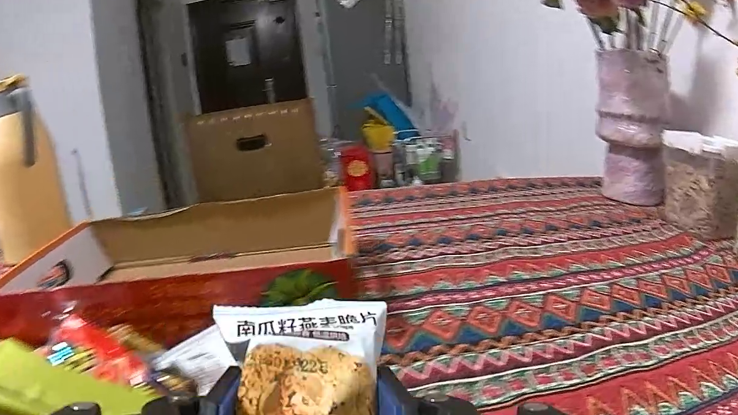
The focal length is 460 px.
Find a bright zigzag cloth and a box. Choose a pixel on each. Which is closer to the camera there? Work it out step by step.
Bright zigzag cloth: pixel (520, 290), depth ≈ 37.3 cm
Box: pixel (252, 152), depth ≈ 126.4 cm
Comparison: 37.3 < 126.4
Closer: bright zigzag cloth
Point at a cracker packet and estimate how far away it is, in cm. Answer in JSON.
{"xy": [306, 393], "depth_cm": 12.2}
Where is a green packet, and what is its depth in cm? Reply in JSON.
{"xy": [13, 384], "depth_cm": 19.2}
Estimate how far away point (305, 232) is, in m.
0.528
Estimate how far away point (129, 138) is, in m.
3.007
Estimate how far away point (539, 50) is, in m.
1.043
